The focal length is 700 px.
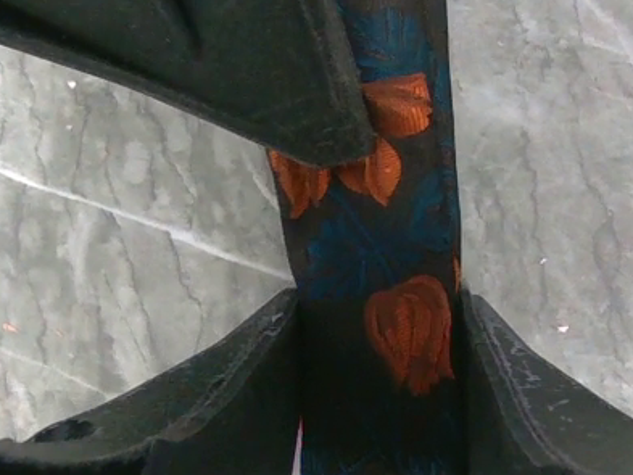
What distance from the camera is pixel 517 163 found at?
15.0 cm

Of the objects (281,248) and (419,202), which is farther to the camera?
(281,248)

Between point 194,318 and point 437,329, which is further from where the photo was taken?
point 194,318

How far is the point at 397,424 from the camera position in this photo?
0.13m

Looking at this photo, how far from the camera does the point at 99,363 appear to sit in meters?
0.17

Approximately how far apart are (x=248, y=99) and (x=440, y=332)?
0.06 metres

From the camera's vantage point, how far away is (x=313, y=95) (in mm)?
117

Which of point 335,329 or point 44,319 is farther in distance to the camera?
point 44,319

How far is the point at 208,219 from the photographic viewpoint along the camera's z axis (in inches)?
6.53

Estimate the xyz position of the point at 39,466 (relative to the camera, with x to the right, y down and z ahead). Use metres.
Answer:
(-0.016, 0.014, 0.044)

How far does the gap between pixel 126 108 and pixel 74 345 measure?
5.7 cm

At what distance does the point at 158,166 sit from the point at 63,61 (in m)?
0.06

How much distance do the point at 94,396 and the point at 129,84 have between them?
0.08 metres

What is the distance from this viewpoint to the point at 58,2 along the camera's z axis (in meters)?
0.11

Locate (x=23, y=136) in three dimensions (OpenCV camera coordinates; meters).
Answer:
(-0.070, -0.025, 0.178)

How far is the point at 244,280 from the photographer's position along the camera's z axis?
0.16m

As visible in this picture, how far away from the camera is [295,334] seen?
13.0 centimetres

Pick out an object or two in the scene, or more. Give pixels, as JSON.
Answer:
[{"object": "tie", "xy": [376, 240]}]
